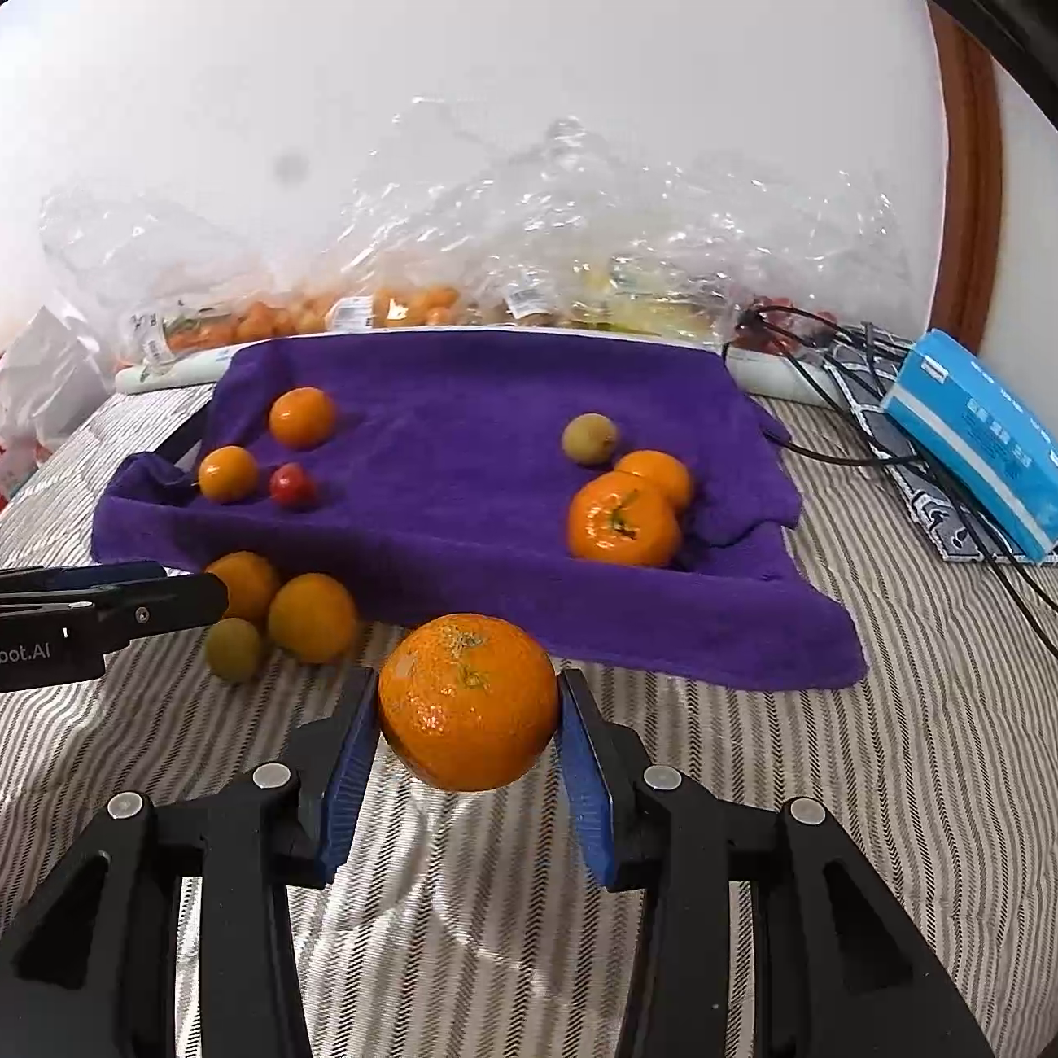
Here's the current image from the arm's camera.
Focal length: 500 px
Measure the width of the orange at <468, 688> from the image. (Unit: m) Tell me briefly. Somewhere near 0.040m.
